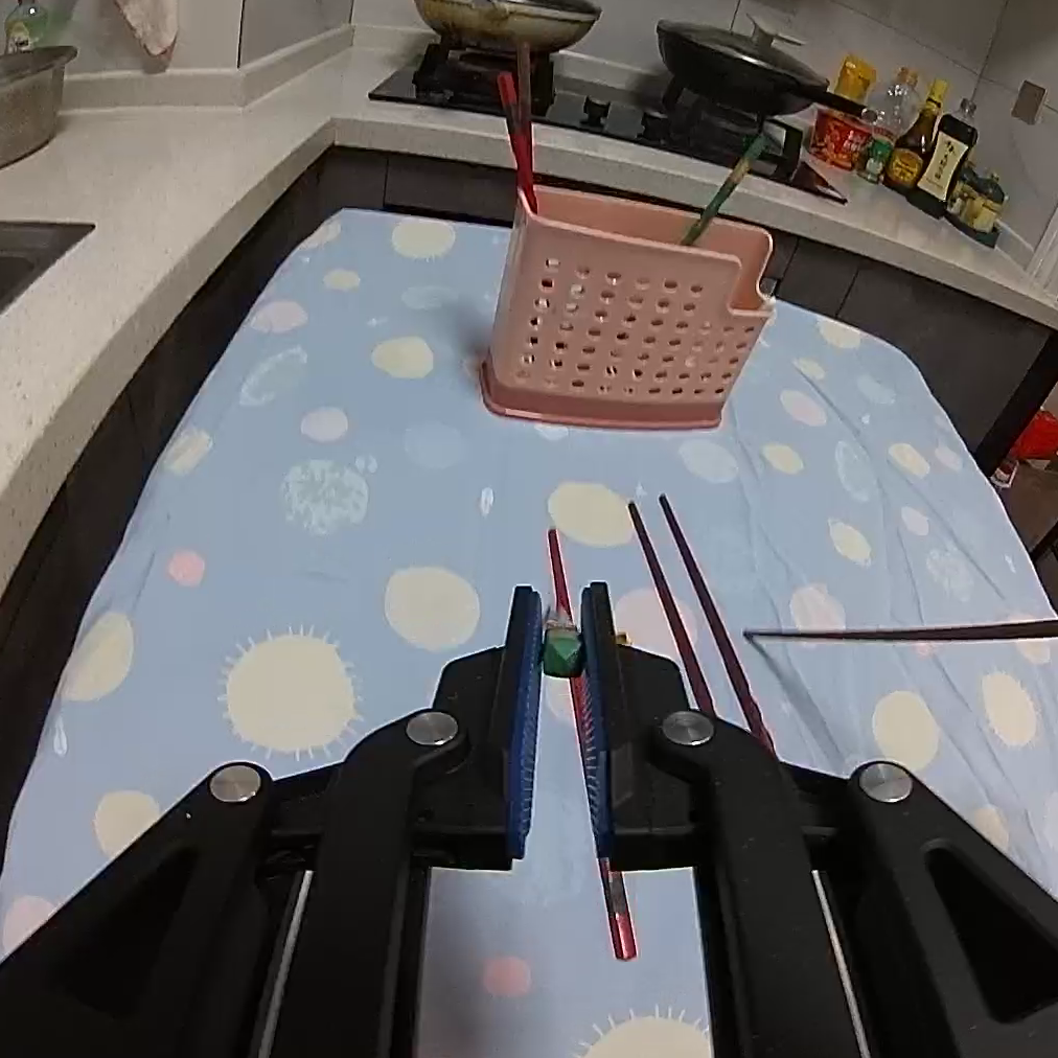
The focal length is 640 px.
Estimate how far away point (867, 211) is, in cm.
95.0
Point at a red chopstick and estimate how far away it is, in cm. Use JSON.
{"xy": [712, 614], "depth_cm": 35.2}
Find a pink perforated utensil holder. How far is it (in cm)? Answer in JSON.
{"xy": [619, 325], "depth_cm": 40.4}
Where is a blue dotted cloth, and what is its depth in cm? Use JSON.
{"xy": [335, 529], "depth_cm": 33.5}
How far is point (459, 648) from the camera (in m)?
0.302
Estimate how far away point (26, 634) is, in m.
0.234
